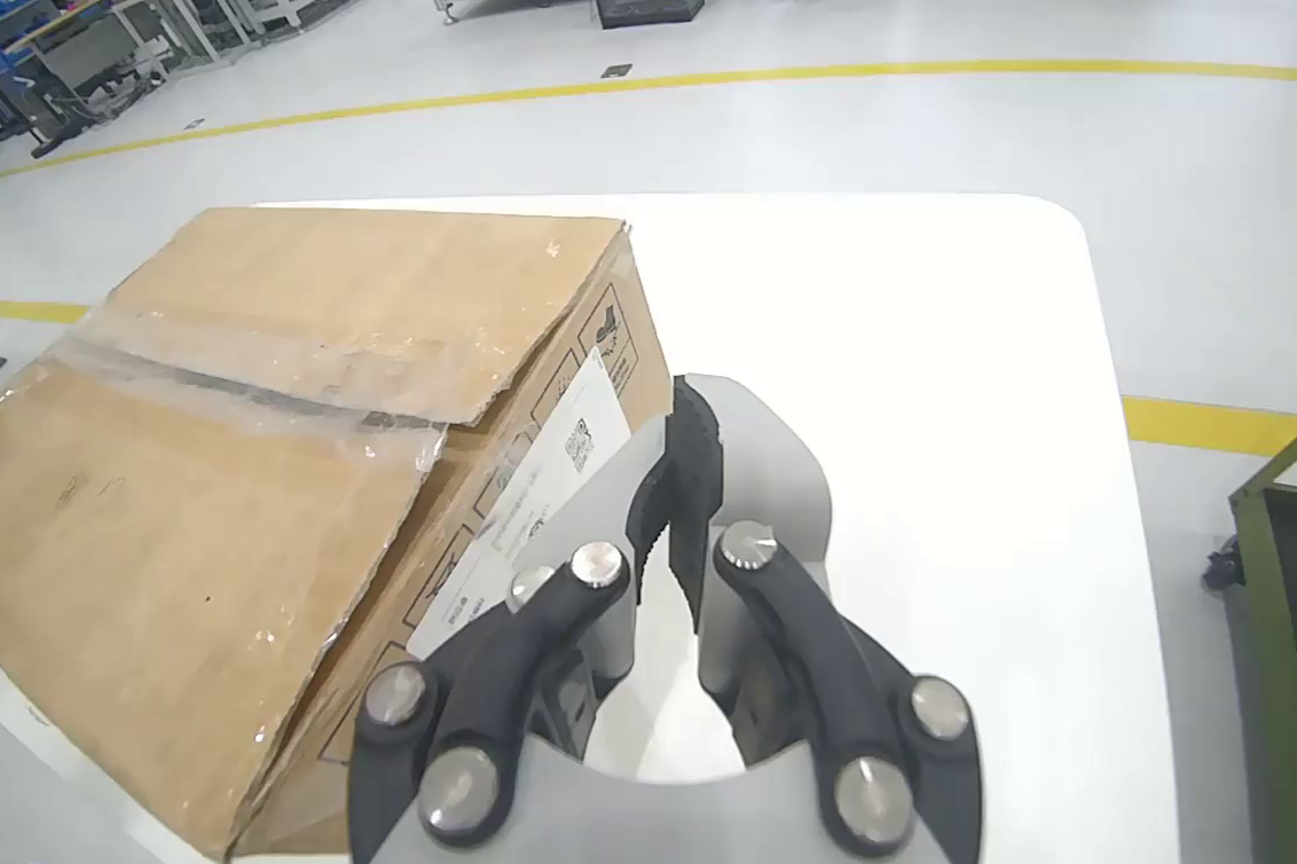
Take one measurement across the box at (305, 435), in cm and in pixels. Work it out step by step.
Actual size ≈ 23.4 cm
Edge pixels: (76, 743), (470, 214)
Size in pixels = sqrt((470 - 76)^2 + (743 - 214)^2) = 660 px
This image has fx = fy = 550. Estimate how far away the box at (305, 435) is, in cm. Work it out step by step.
Distance from the camera = focal length * actual size / size in pixels = 550 * 23.4 / 660 = 19.5 cm
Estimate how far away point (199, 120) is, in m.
2.938
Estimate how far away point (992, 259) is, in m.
0.399
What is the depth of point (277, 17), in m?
3.594
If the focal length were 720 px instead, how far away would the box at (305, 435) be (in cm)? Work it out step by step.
Distance from the camera = focal length * actual size / size in pixels = 720 * 23.4 / 660 = 25.5 cm
